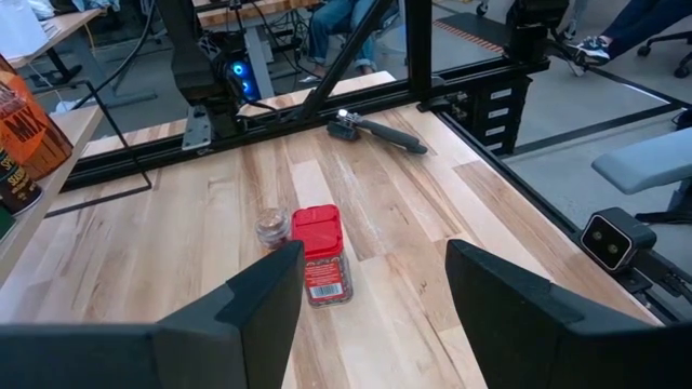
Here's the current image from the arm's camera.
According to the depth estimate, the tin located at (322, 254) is 0.31 meters from the camera.
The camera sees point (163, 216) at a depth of 0.51 meters.
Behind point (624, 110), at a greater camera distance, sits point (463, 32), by 1.28 meters.
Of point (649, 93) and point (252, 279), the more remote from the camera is point (649, 93).
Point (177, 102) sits 2.99 meters from the camera.
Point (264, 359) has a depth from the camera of 0.07 meters.
